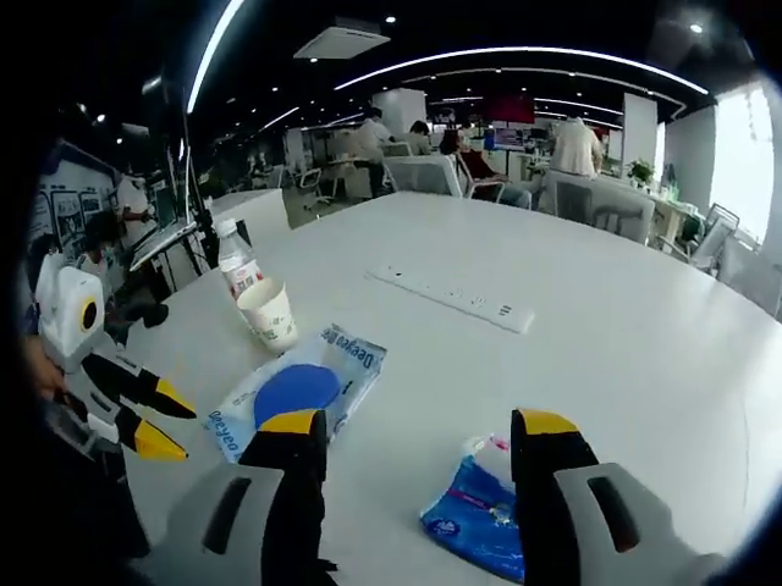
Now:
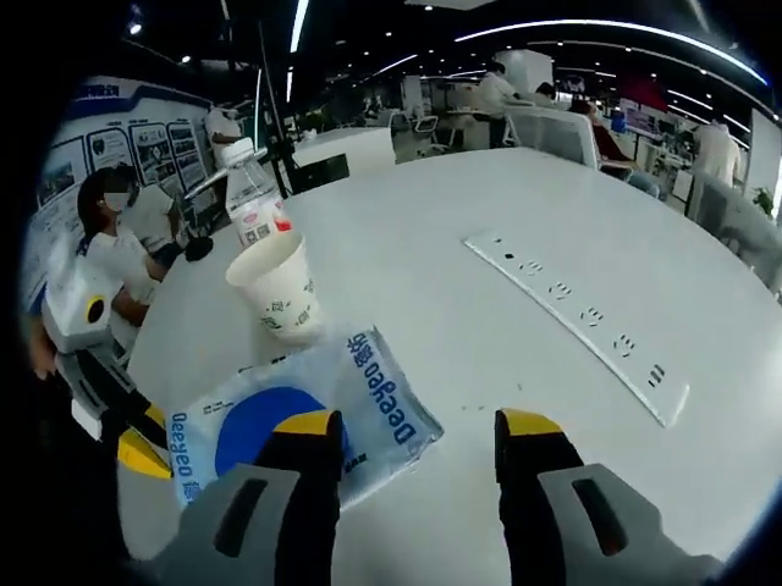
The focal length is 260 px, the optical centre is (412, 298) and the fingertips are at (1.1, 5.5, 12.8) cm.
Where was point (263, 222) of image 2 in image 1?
[248, 275]
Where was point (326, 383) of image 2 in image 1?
[316, 358]
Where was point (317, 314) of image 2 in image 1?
[295, 326]
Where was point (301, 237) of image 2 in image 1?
[278, 281]
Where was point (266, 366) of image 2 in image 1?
[274, 361]
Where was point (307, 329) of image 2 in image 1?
[290, 337]
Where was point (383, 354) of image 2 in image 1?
[343, 332]
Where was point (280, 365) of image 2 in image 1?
[282, 358]
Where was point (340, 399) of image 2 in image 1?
[327, 363]
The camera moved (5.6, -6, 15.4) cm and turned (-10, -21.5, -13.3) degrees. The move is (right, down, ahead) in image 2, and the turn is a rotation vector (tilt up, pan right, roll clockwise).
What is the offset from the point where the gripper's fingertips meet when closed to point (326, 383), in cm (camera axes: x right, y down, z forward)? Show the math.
In image 1: (316, 358)
Lens distortion: small
Corrected for the turn = (316, 358) rotated by (10, 21.5, 13.3) degrees = (413, 298)
Disparity in x = 413 − 326 = 87 px
Pixels from centre = 413 − 412 = 1 px
Depth = (focal length × move right − pixels from centre × move ahead) ÷ disparity = (260 × 5.6 − 1 × 15.4) ÷ 87 = (1456 − 15.4) ÷ 87 = 1440.6 ÷ 87 = 16.6 cm
Right of the camera ≈ -6.0 cm
Down from the camera ≈ 5.9 cm
Offset = (right, down, depth) − fingertips = (-6.0, 5.9, 16.6) − (1.1, 5.5, 12.8) = (-7.1, 0.4, 3.8) cm
Between the fingers? no
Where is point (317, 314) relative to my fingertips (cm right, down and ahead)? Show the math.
In image 1: (295, 326)
Lens distortion: too large to triangulate
Estimated depth ≈ 21.7 cm
Right of the camera ≈ -8.4 cm
Down from the camera ≈ 1.4 cm
Offset = (right, down, depth) − fingertips = (-8.4, 1.4, 21.7) − (1.1, 5.5, 12.8) = (-9.5, -4.1, 8.9) cm
Between the fingers? no
